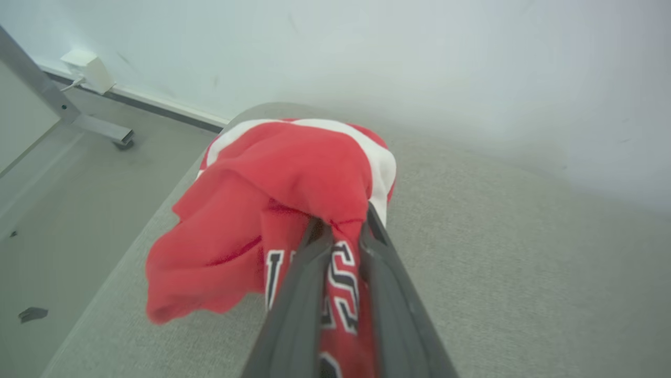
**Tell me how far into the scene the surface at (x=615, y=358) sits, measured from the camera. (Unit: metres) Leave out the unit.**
0.209

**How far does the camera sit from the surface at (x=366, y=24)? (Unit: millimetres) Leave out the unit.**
379

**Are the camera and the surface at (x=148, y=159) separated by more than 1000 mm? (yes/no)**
no

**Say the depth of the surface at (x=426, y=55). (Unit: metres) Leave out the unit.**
0.387

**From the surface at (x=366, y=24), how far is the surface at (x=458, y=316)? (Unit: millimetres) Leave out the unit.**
405

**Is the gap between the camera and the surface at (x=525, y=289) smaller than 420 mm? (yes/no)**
yes

